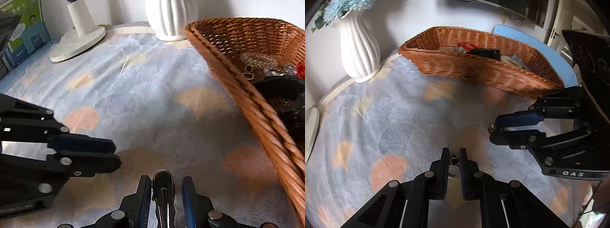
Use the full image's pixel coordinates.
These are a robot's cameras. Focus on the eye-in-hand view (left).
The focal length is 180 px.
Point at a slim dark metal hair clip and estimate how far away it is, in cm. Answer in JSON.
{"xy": [165, 212], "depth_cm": 11.2}
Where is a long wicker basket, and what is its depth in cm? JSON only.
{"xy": [278, 145], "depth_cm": 7.7}
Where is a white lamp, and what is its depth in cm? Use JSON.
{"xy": [77, 41], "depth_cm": 35.4}
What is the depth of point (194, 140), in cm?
16.1
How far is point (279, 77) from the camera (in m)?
0.142
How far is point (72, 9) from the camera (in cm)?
30.7
